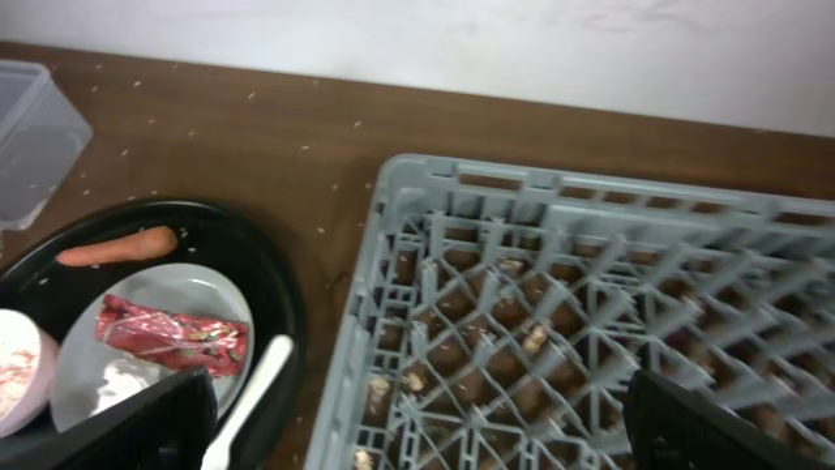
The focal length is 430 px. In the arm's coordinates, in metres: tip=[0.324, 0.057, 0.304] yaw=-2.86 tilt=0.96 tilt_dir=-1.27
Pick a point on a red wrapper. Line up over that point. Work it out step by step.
Red wrapper: pixel (175, 340)
Going straight down, the gripper lands at: (426, 458)
Error right in the image ≈ -0.236 m
Error up in the image ≈ 0.096 m
Image right, in the arm's axes = (cos(yaw), sin(yaw)) = (cos(-2.86), sin(-2.86)) = (-0.961, -0.278)
Image up, in the arm's axes = (-sin(yaw), cos(yaw)) = (0.278, -0.961)
Move = error right × image right + error up × image up = -0.236 × (-0.961, -0.278) + 0.096 × (0.278, -0.961) = (0.253, -0.027) m
Goal = tip + move = (0.324, 0.057) + (0.253, -0.027) = (0.577, 0.030) m
Distance to move = √(0.253² + (-0.027)²) = 0.254 m
Lined up already (within 0.02 m)? 0.254 ≥ 0.02, so no
